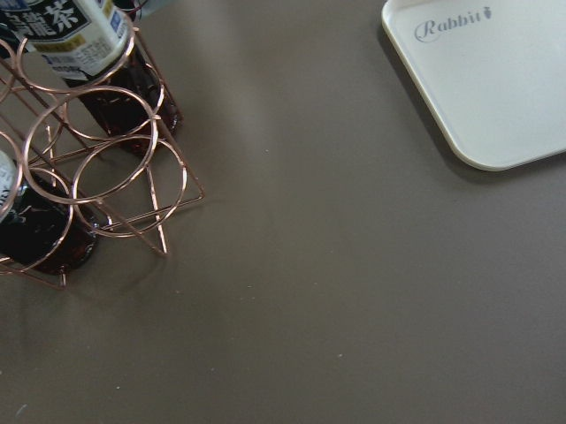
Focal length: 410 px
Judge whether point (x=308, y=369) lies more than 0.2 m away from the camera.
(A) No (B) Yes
(B)
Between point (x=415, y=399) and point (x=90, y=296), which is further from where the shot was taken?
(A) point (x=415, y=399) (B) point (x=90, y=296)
(B)
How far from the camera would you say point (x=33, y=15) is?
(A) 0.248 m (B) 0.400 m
(A)
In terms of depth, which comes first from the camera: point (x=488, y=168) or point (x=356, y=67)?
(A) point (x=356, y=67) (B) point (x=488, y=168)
(B)
